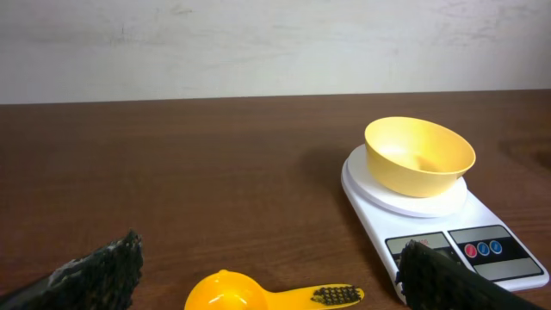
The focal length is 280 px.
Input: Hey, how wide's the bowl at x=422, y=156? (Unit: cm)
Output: 11.3 cm
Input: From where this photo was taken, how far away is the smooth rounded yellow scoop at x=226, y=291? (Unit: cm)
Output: 23.0 cm
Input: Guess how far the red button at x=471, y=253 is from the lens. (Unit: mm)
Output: 275 mm
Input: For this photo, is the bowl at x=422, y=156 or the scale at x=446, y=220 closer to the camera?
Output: the scale
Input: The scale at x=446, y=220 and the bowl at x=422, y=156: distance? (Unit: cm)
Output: 9.6 cm
